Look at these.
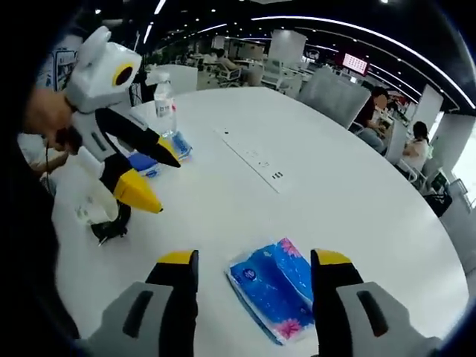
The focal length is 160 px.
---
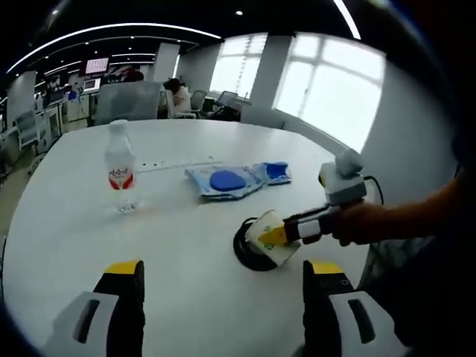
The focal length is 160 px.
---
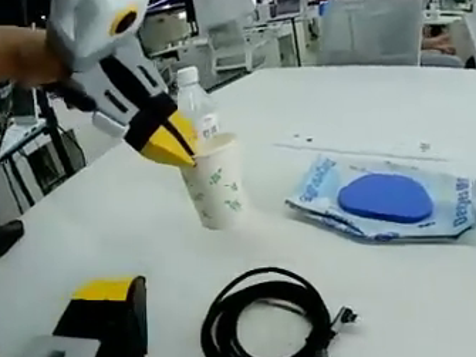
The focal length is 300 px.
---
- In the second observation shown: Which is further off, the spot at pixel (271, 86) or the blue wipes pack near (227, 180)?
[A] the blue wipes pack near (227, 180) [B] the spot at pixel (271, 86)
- B
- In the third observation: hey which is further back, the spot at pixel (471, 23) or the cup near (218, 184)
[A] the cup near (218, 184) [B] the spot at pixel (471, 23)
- B
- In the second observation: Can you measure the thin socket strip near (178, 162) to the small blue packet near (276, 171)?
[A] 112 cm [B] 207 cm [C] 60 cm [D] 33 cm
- D
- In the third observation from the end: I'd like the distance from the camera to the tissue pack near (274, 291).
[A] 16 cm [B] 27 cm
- A
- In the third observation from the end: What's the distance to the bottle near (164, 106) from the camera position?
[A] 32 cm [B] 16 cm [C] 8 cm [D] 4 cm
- A
